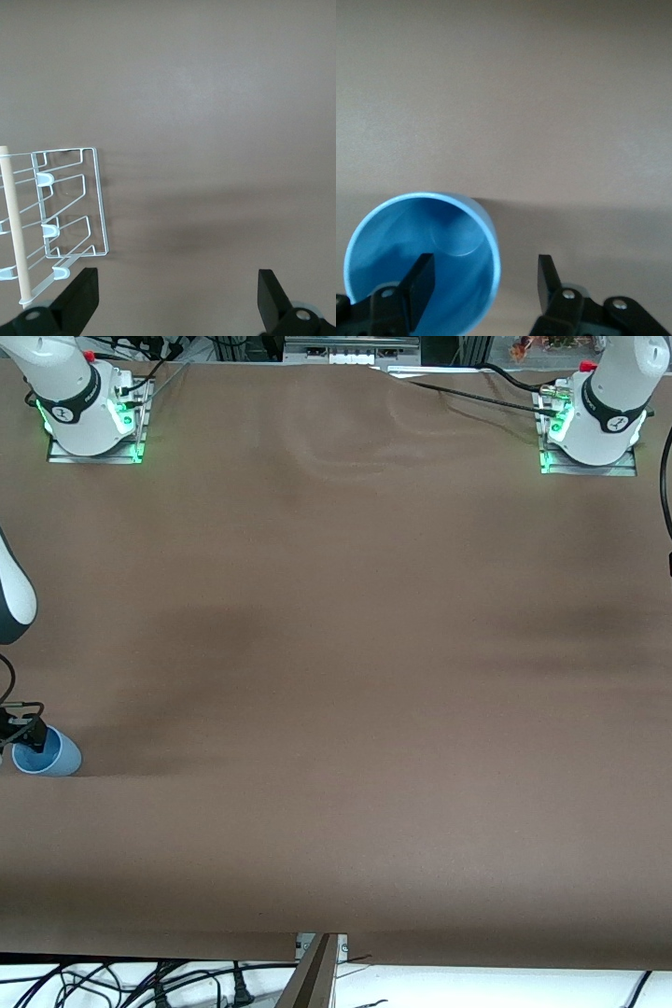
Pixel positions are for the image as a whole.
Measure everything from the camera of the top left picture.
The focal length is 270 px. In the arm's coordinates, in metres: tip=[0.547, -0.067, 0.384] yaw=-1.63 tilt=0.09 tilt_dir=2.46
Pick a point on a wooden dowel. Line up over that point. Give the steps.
Wooden dowel: at (11, 217)
Where the gripper would land: (201, 171)
Error right in the image ≈ -0.271 m
Error up in the image ≈ -0.036 m
Image right, in the arm's axes = (cos(yaw), sin(yaw)) = (cos(-1.63), sin(-1.63)) = (-0.059, -0.998)
Image up, in the arm's axes = (-sin(yaw), cos(yaw)) = (0.998, -0.059)
Move = error right * image right + error up * image up = -0.271 * (-0.059, -0.998) + (-0.036) * (0.998, -0.059) = (-0.020, 0.273) m
Goal = tip + move = (0.547, -0.067) + (-0.020, 0.273) = (0.527, 0.206) m
Distance to move = sqrt((-0.020)^2 + 0.273^2) = 0.274 m
Lined up before the move (within 0.02 m)? 0.274 >= 0.02, so no
